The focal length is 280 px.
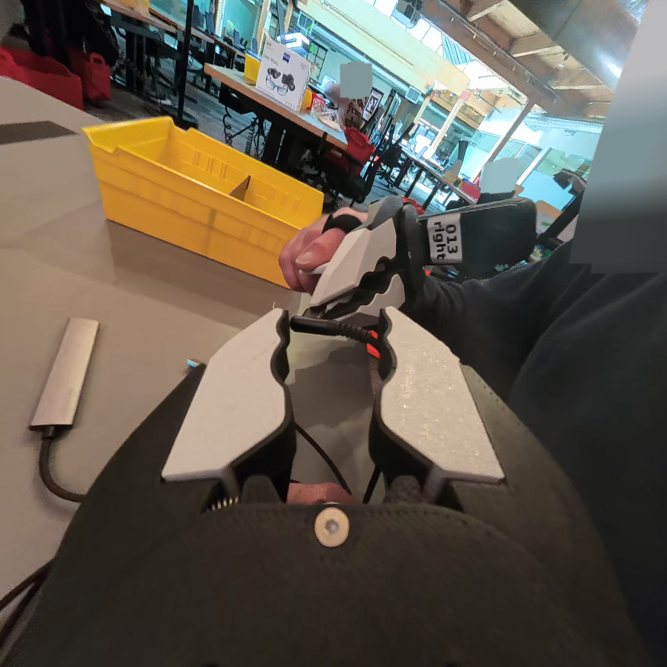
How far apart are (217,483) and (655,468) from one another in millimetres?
260

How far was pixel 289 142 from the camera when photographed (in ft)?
8.105

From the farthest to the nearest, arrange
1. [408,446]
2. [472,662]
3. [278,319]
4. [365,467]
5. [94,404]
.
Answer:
[365,467]
[94,404]
[278,319]
[408,446]
[472,662]

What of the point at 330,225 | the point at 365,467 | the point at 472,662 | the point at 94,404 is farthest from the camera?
the point at 365,467

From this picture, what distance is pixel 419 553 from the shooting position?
0.046 meters

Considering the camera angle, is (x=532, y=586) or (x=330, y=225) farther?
(x=330, y=225)

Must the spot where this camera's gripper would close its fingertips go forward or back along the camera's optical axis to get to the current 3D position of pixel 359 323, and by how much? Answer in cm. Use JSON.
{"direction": "forward", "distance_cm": 2.3}

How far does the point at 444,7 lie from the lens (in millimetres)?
4850

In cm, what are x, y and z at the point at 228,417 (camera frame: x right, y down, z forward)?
(-2.8, 2.2, 7.4)

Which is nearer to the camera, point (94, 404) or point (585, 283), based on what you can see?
point (94, 404)

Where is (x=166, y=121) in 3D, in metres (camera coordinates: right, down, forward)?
(-0.268, -0.342, 0.451)

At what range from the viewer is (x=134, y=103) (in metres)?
2.924

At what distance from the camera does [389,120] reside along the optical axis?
2.664 m

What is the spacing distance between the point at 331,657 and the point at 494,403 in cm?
6.4

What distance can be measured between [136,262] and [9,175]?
20.3 centimetres

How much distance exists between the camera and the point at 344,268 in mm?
153

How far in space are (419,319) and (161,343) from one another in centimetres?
30.0

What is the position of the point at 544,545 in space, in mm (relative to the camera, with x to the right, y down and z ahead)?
(38, 38, 50)

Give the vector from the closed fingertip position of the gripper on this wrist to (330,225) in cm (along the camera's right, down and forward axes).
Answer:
(-0.2, -6.6, 5.4)

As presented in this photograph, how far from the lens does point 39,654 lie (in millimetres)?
40

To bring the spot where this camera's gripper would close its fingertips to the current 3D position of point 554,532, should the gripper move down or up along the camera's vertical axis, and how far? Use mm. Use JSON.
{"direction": "down", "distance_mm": 47}

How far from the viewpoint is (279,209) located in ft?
1.776

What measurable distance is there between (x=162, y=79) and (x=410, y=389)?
5374mm

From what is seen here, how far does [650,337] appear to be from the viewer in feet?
0.674

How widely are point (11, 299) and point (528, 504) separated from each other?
38.0cm

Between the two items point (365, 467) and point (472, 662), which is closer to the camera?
point (472, 662)

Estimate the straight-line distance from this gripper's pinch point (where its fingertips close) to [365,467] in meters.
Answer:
0.202
